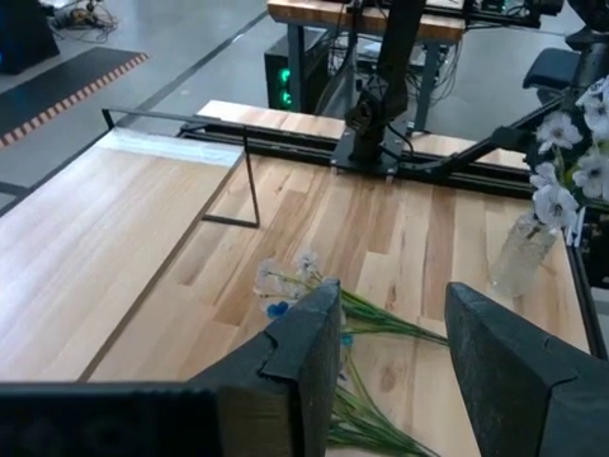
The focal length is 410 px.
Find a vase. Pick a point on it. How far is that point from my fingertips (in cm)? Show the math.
Where the fingertips would meet: pixel (399, 303), depth: about 11.0 cm
Vase: pixel (532, 236), depth: about 51.3 cm
Ahead = object depth - fingertip depth = 51.3 - 11.0 = 40.3 cm
Right of the fingertips: about 20.4 cm
Down from the fingertips: about -1.3 cm
Total distance = sqrt(ahead^2 + right^2 + down^2) = sqrt(40.3^2 + 20.4^2 + (-1.3)^2) = 45.2 cm
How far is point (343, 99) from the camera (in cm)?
257.5
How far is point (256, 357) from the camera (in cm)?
6.7
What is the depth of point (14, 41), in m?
2.78
